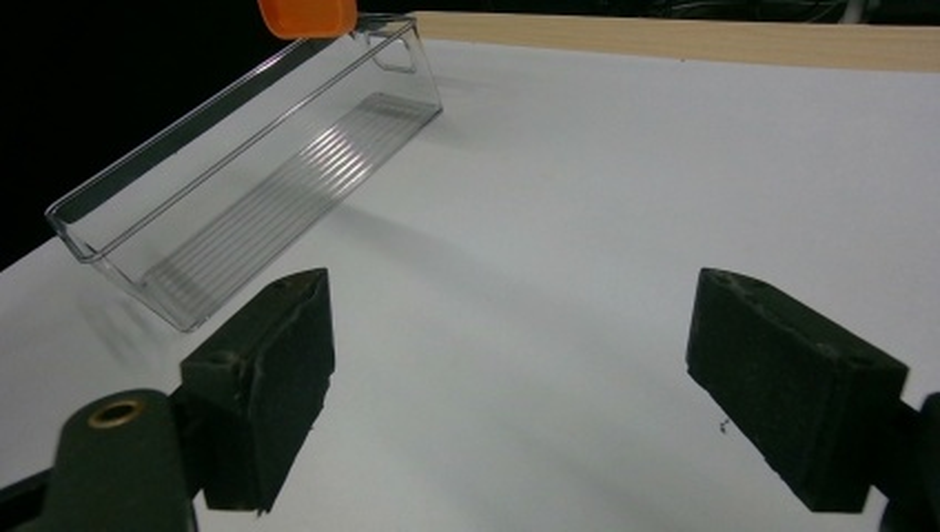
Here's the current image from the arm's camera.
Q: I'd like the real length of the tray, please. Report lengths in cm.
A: 25.3
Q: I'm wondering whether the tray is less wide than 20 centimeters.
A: yes
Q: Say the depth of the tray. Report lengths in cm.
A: 39.1
